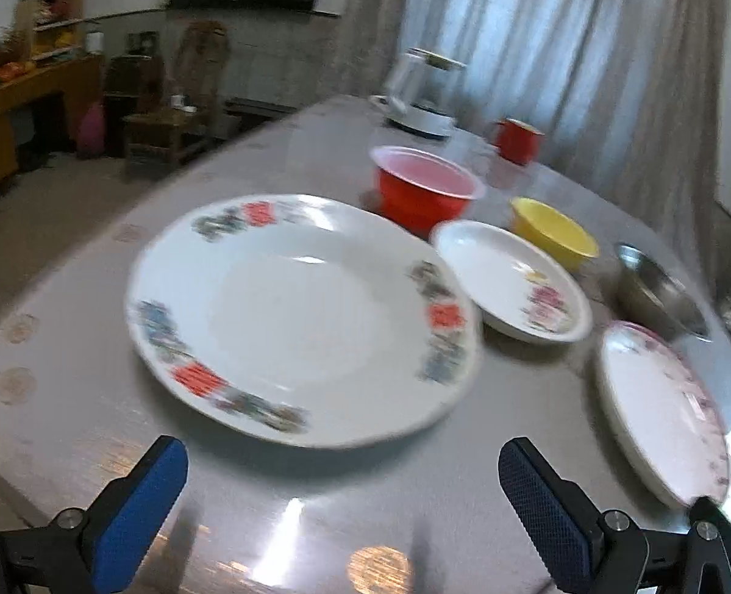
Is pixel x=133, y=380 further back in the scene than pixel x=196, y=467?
yep
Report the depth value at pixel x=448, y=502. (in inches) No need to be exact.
6 inches
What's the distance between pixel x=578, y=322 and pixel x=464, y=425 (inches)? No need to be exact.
5 inches
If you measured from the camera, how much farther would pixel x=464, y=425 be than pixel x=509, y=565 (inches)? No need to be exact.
2 inches
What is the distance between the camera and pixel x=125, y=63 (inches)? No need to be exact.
67 inches
